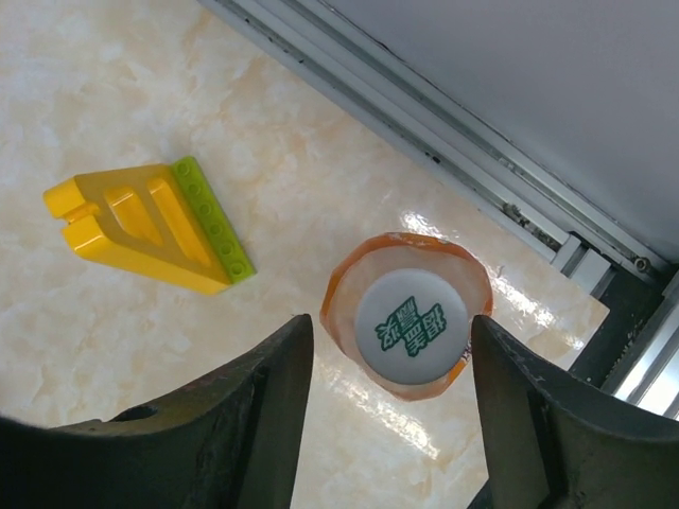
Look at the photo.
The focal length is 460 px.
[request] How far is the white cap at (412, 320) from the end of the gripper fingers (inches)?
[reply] About 0.8 inches
